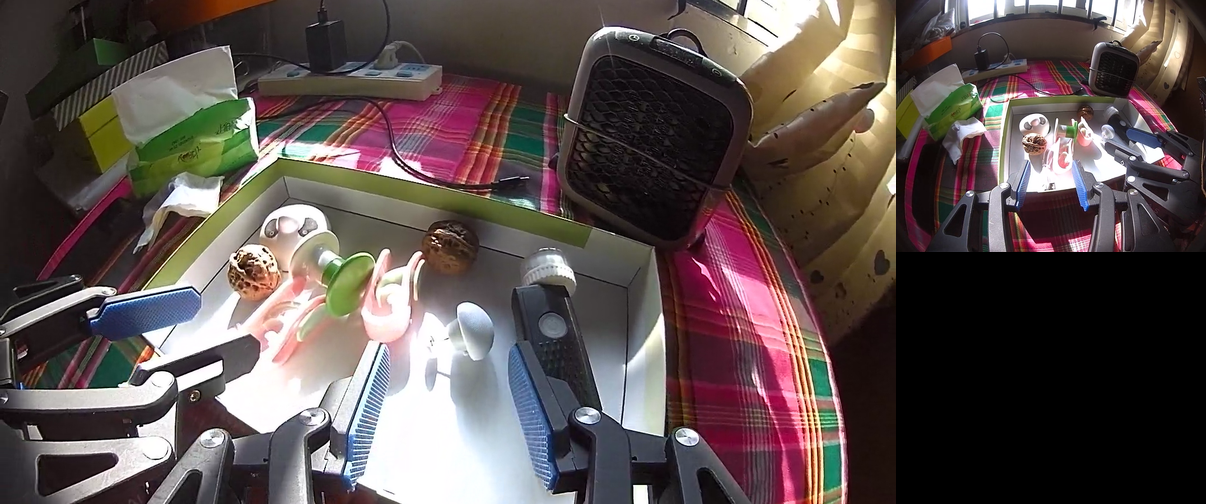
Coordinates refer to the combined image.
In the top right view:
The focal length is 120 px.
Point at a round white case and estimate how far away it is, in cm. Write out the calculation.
Location: (1034, 126)
Edge pixels: (1019, 123), (1049, 126)
Size in pixels = √((1049 - 1019)² + (126 - 123)²) = 30 px
Physical size ≈ 4.5 cm
Depth = focal length · physical size / size in pixels = 120 · 4.5 / 30 = 18.0 cm
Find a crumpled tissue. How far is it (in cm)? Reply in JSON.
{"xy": [962, 134], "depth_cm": 14.7}
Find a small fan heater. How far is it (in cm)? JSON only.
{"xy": [1114, 70], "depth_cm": 21.2}
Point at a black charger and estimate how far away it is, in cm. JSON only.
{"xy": [982, 60], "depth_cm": 28.4}
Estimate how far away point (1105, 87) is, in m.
0.246
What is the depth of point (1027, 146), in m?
0.145
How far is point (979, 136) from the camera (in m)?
0.177
